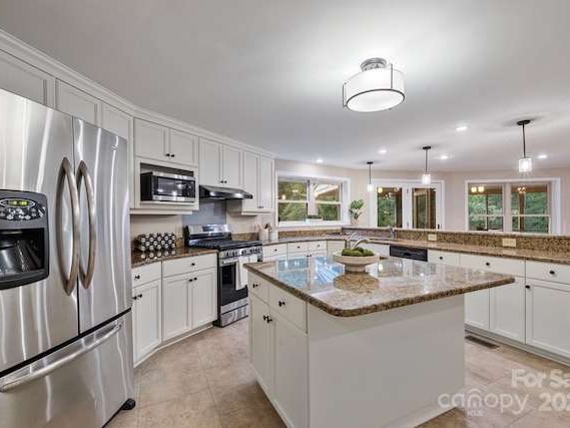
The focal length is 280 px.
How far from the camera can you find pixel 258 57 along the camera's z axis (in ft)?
6.19

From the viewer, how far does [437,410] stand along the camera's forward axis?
1.70 meters

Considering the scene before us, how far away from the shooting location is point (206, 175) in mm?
3571

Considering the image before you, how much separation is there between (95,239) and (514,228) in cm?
816

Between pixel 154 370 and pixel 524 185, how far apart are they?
321 inches

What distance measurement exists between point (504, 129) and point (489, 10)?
2608mm

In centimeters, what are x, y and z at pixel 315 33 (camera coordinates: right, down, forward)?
(18, -106, 162)

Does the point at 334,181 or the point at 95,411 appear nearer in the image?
the point at 95,411

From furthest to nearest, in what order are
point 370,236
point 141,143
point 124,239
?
1. point 370,236
2. point 141,143
3. point 124,239

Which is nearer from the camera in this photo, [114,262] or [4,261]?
[4,261]

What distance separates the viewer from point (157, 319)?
8.74 ft

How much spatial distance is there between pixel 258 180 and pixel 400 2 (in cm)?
318

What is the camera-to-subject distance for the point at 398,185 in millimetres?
6530

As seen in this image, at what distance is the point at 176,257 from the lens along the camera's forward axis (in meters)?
2.81

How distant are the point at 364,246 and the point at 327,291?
10.6 feet

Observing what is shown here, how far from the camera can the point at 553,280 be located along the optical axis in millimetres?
2298

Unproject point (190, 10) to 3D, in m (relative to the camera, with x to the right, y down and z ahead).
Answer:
(-0.50, -1.08, 1.48)

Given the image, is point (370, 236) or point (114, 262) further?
point (370, 236)

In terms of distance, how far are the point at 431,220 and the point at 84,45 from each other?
7026 mm

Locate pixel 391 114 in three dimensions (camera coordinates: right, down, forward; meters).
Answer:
(1.15, -1.07, 2.93)

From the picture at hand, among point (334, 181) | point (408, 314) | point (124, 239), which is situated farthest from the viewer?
point (334, 181)

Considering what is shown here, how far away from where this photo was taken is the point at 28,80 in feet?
6.13

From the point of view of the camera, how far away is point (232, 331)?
3141mm
